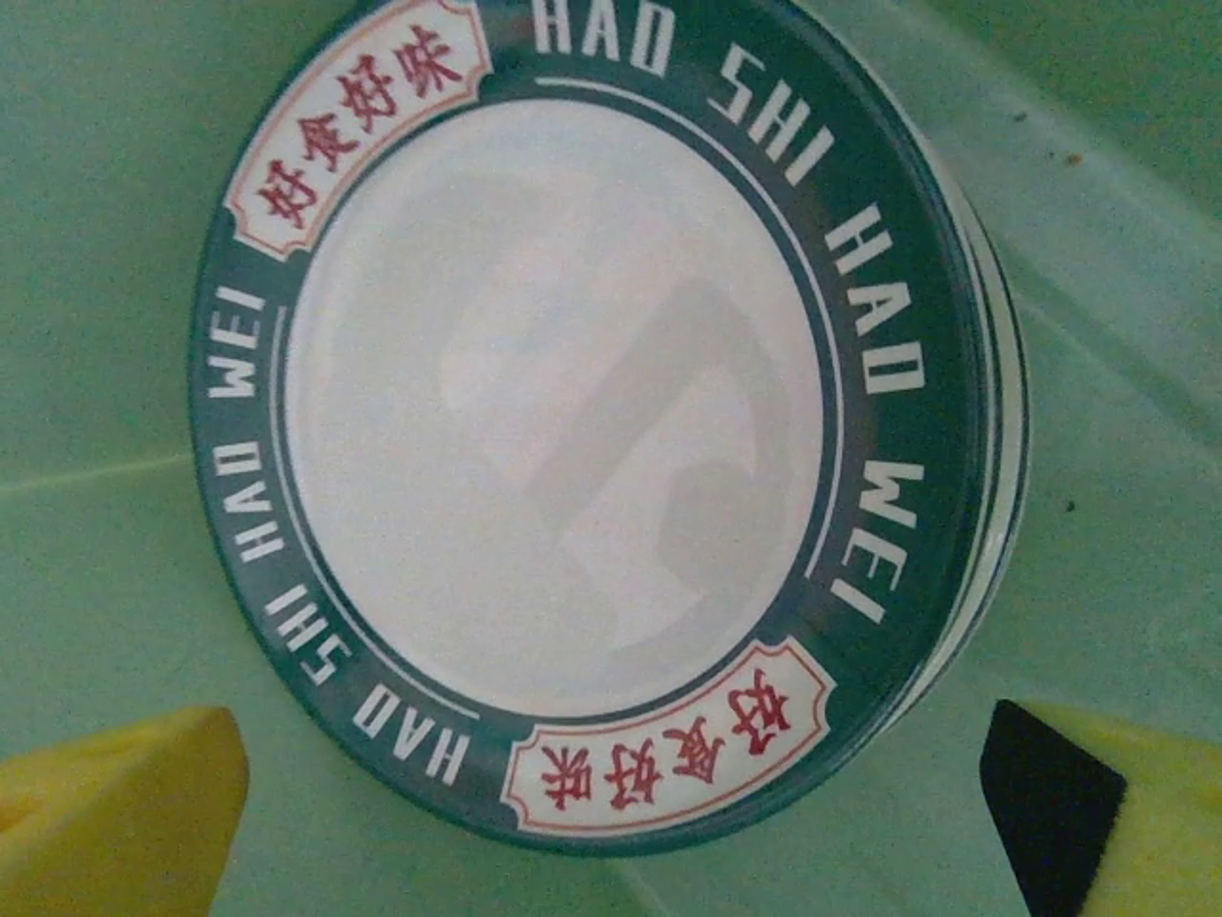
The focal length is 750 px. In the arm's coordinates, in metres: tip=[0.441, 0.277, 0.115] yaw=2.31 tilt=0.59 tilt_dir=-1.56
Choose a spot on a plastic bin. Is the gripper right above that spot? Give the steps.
Plastic bin: at (1096, 558)
Spot straight below the gripper: (744, 625)
Gap right in the picture: about 0.060 m
Gap up in the picture: about 0.010 m
Picture right, in the arm's axes = (cos(yaw), sin(yaw)) = (cos(2.31), sin(2.31)) = (-0.674, 0.739)
Picture up, in the arm's axes = (-sin(yaw), cos(yaw)) = (-0.739, -0.674)
Move = gap right * picture right + gap up * picture up = 0.060 * (-0.674, 0.739) + 0.010 * (-0.739, -0.674) = (-0.048, 0.038) m
Goal = tip + move = (0.441, 0.277) + (-0.048, 0.038) = (0.393, 0.315) m
Length of the move = sqrt((-0.048)^2 + 0.038^2) = 0.061 m
Lined up (within 0.02 m)? 0.061 >= 0.02, so no
